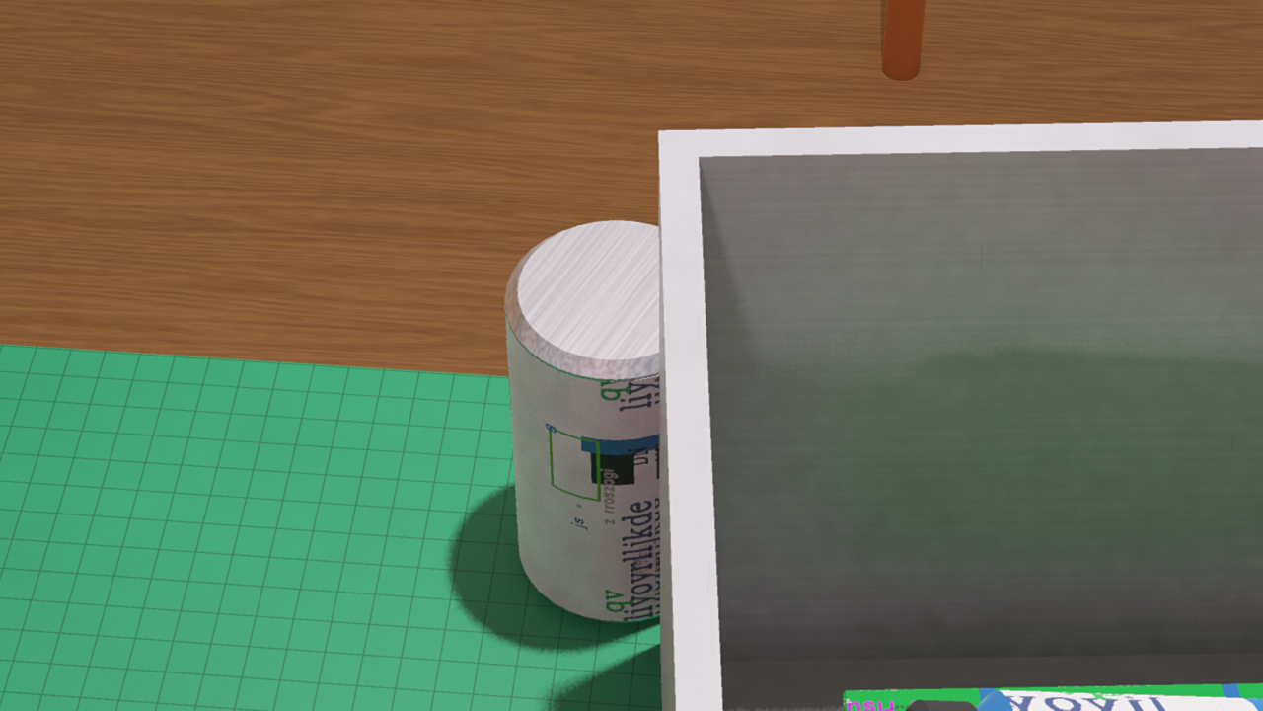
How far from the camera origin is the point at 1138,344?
827mm

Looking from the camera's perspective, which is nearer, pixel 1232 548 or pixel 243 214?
pixel 1232 548

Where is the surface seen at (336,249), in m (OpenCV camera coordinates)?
(-0.204, -0.073, 2.047)

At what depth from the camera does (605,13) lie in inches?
87.25

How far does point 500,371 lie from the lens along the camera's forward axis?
77.41 inches

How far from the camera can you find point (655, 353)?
33.81 inches

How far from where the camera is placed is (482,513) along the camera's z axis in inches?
38.47

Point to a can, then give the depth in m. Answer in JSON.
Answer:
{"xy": [588, 418], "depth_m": 0.871}

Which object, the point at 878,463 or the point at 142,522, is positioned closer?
the point at 878,463

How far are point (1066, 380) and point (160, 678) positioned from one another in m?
0.303

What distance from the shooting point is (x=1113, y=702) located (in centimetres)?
66.0

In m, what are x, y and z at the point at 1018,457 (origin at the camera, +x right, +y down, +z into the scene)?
(0.113, 0.030, 0.862)

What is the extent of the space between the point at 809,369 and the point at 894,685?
0.454 ft

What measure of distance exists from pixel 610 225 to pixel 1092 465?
0.161m

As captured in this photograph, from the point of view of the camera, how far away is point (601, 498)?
896 millimetres

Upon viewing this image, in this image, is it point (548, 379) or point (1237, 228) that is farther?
point (548, 379)

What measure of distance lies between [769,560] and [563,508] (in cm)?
6.5

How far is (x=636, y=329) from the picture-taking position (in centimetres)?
86.5
